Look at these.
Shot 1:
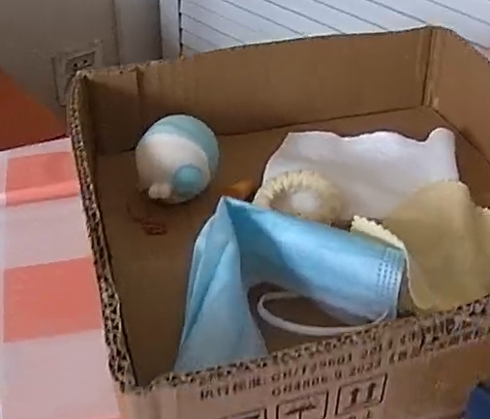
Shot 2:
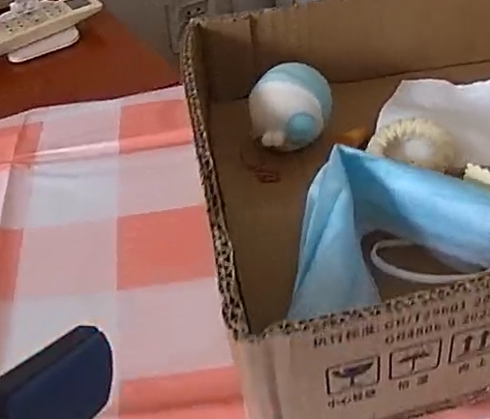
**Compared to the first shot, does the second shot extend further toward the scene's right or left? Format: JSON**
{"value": "left"}

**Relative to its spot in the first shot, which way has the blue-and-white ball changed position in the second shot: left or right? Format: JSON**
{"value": "right"}

